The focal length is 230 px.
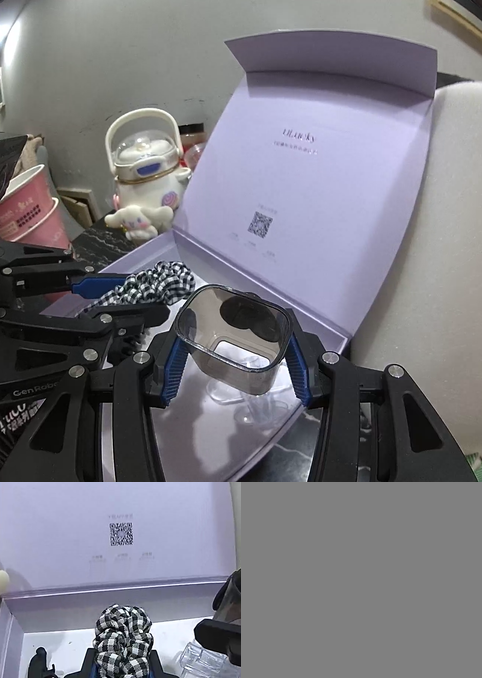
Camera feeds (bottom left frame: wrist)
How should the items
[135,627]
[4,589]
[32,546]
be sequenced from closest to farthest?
[135,627]
[4,589]
[32,546]

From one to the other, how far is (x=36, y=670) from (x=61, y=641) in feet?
0.146

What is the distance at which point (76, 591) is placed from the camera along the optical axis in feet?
0.618

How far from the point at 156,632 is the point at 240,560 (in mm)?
120

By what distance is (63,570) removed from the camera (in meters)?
0.184

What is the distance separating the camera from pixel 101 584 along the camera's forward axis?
18.9cm

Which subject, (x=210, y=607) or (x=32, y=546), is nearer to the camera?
(x=32, y=546)

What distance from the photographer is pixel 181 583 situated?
0.198m

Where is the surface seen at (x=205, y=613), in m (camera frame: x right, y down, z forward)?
(0.092, 0.035, 0.232)

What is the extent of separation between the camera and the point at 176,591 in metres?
0.203

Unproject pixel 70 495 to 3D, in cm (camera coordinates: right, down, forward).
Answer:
(-4.2, -7.2, 17.9)

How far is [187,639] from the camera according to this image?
217 millimetres

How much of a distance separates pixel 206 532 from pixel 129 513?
73 mm

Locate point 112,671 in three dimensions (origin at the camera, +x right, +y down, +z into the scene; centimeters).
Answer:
(-0.4, 4.1, 9.5)

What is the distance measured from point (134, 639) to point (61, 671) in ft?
0.371

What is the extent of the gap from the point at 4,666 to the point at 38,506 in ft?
0.448

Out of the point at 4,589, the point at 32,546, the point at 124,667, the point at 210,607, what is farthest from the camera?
the point at 210,607

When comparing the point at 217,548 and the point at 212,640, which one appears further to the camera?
the point at 217,548

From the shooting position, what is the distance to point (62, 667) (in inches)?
7.60

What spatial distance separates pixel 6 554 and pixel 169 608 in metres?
0.161

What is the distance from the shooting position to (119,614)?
0.402ft

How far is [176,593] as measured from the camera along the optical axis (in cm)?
20.4

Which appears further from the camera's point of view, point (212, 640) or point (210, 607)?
point (210, 607)
